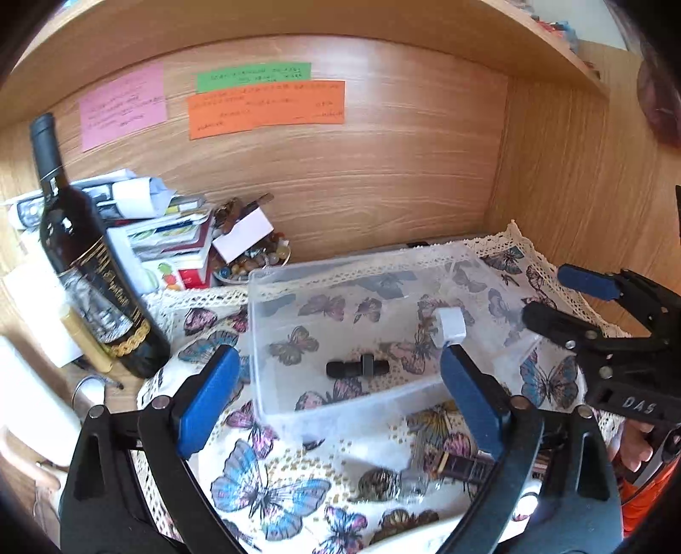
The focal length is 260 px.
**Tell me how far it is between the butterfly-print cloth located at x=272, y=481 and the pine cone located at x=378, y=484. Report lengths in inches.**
Looks like 3.3 inches.

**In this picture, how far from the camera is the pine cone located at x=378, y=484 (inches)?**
6.2 inches from the camera.

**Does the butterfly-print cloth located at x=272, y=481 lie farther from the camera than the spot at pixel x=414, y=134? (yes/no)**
No.

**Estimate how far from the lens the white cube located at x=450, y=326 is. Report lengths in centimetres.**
Approximately 25.1 centimetres.

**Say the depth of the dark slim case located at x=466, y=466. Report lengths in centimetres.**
Roughly 15.4 centimetres from the viewpoint.

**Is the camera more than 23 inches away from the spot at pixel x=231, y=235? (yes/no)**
No.

